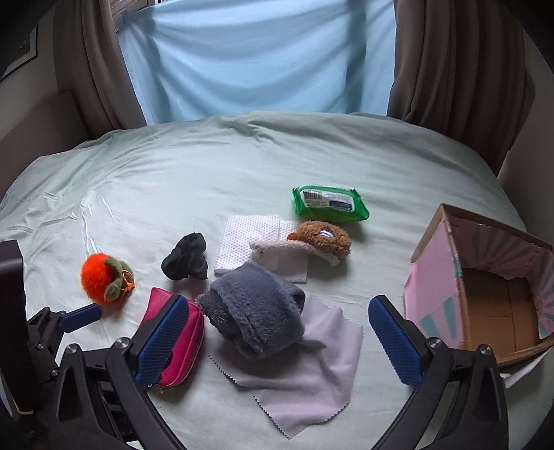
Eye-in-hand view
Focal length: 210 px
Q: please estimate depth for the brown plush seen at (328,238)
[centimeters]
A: 22.3 cm
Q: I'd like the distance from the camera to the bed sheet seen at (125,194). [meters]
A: 0.372 m
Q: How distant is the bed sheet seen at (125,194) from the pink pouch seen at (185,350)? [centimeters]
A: 37.9 cm
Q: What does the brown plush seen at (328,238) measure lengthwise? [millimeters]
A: 63 mm
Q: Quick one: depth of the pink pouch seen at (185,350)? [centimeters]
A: 15.9 cm
